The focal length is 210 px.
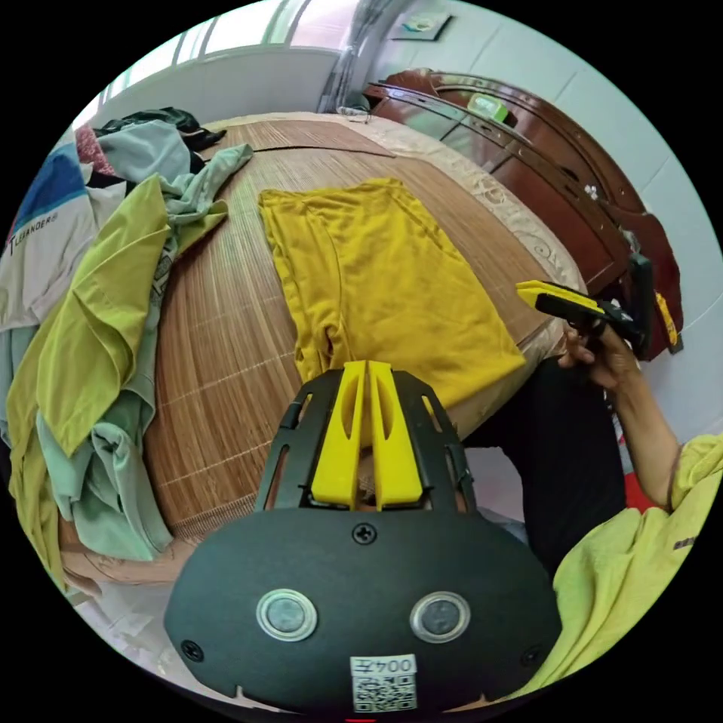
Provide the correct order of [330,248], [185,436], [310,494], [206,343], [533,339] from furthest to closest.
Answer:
[533,339], [330,248], [206,343], [185,436], [310,494]

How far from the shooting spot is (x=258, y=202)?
304 mm

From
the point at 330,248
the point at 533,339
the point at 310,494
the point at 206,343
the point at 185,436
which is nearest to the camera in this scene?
the point at 310,494

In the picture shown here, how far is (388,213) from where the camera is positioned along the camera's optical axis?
36.5 cm

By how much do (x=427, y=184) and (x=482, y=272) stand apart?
0.44m

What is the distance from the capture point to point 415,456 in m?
0.07

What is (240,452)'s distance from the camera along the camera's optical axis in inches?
6.70

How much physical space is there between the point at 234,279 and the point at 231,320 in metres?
0.07

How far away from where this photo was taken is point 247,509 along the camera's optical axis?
0.15 m

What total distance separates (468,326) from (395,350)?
0.14 metres

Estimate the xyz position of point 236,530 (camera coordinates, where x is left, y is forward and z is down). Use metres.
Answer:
(0.035, 0.042, 0.047)

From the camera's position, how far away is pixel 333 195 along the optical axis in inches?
13.19

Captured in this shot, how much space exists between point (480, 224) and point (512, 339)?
46.0cm

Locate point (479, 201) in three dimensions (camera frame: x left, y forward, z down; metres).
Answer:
(-0.486, 0.651, -0.672)

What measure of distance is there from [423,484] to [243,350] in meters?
0.22

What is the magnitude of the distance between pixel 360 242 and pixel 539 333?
42.1 centimetres

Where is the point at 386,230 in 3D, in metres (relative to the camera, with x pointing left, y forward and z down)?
(-0.043, 0.339, -0.235)

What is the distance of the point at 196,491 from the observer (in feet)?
0.46

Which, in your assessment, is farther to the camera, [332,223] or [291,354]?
[332,223]

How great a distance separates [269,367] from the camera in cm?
21.1

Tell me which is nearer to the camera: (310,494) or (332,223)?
(310,494)

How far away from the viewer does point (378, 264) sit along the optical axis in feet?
0.97
